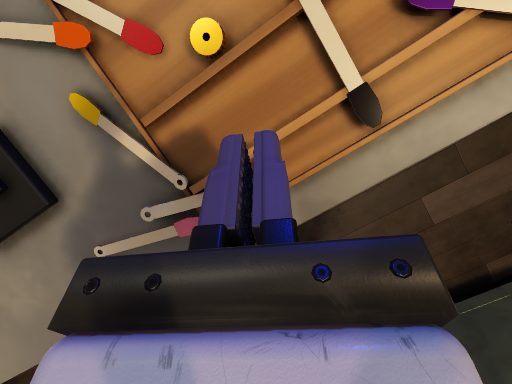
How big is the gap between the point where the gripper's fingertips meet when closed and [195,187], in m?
0.111

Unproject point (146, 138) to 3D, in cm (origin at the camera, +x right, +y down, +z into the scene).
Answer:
(-9.6, -4.7, 22.3)

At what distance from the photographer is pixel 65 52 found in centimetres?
22.1

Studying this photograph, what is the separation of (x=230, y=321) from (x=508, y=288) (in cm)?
142.5

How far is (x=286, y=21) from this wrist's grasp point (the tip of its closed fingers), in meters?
0.124

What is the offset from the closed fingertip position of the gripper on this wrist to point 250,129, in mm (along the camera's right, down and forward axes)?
(-4, -38, 86)

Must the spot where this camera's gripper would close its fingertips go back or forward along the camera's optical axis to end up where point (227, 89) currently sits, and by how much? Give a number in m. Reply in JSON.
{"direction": "forward", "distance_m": 0.079}

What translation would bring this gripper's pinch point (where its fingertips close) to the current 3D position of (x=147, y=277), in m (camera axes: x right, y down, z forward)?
(-0.029, 0.038, -0.062)

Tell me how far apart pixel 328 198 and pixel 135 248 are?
205 millimetres

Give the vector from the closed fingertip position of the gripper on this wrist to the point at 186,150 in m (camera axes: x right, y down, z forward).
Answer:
(-0.061, -0.022, 0.097)

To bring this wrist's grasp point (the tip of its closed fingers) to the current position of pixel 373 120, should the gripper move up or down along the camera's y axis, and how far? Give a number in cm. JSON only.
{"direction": "up", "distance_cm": 3.9}

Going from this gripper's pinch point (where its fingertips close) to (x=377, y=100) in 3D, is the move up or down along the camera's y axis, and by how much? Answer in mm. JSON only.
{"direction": "up", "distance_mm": 53}

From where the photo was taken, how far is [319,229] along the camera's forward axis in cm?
114.4

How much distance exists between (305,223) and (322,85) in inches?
38.68

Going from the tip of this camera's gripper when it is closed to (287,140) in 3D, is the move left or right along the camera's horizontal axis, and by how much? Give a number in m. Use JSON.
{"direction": "right", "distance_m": 0.027}

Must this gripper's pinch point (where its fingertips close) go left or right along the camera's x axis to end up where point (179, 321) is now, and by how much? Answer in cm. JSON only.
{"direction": "left", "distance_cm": 1.7}

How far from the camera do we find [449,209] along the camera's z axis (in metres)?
1.063

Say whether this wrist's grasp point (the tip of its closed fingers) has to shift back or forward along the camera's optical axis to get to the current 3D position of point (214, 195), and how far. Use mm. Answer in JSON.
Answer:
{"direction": "back", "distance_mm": 38}

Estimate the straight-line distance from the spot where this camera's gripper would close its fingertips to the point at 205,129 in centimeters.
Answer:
10.7

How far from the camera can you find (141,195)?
0.253 m
